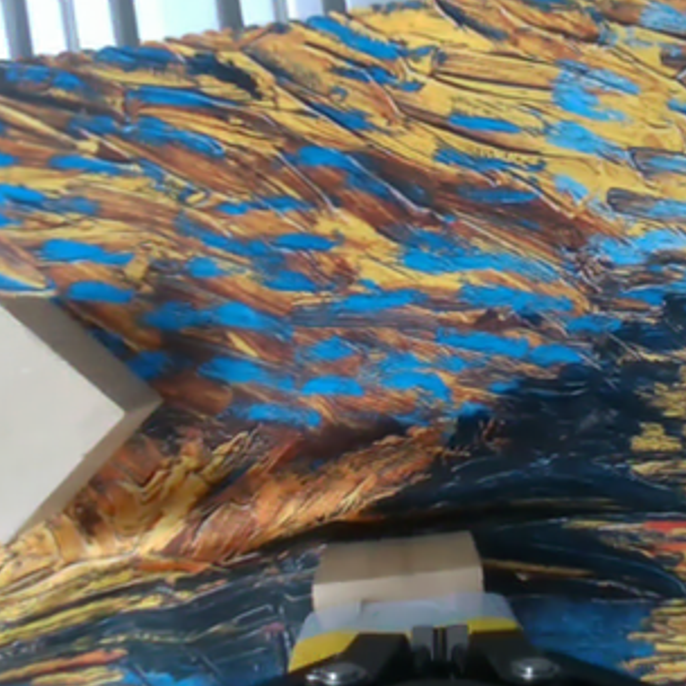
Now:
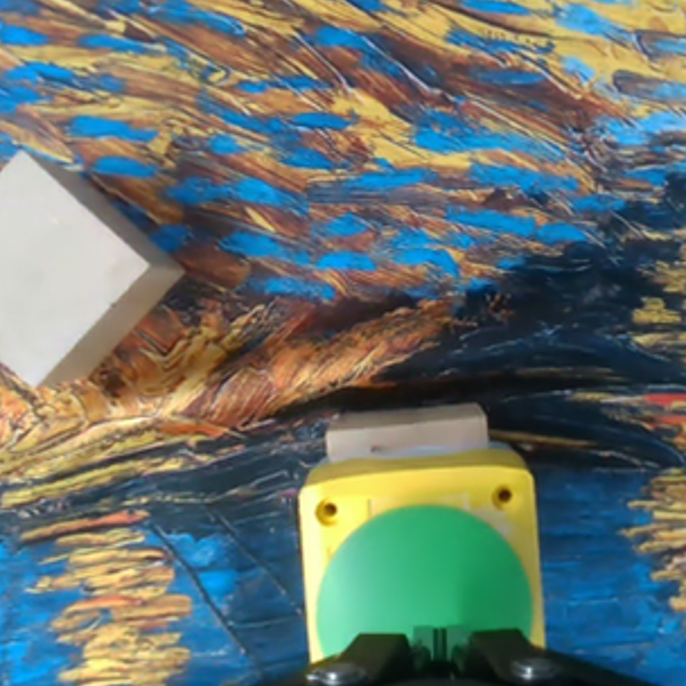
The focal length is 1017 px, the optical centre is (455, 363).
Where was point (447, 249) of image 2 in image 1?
[438, 372]
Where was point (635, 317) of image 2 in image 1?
[633, 444]
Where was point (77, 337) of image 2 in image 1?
[48, 491]
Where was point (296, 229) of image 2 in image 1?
[280, 353]
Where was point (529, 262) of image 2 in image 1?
[522, 386]
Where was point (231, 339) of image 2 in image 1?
[212, 469]
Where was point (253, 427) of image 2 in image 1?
[236, 561]
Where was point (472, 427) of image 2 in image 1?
[465, 578]
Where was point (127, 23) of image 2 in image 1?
[100, 143]
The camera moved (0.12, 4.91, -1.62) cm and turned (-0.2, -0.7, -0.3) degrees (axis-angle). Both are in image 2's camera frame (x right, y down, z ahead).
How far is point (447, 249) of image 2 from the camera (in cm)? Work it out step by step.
In image 1: (438, 372)
Lens distortion: small
Without the rotation = (438, 372) rotated by (0.2, 0.7, 0.3) degrees = (450, 368)
Disparity in y = 368 - 249 = 119 px
Pixels from centre = 368 - 363 = 5 px
Depth = (focal length * move down - pixels from centre * move ahead) / disparity = (1017 * 4.91 - 5 * (-1.62)) / 119 = (4993.47 - (-8.1)) / 119 = 5001.57 / 119 = 42.0 cm
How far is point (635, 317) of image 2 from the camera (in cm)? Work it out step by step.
In image 1: (633, 444)
Lens distortion: small
Without the rotation = (633, 444) rotated by (0.2, 0.7, 0.3) degrees = (645, 442)
Disparity in y = 442 - 317 = 125 px
Pixels from centre = 442 - 363 = 79 px
Depth = (focal length * move down - pixels from centre * move ahead) / disparity = (1017 * 4.91 - 79 * (-1.62)) / 125 = (4993.47 - (-127.98)) / 125 = 5121.45 / 125 = 41.0 cm
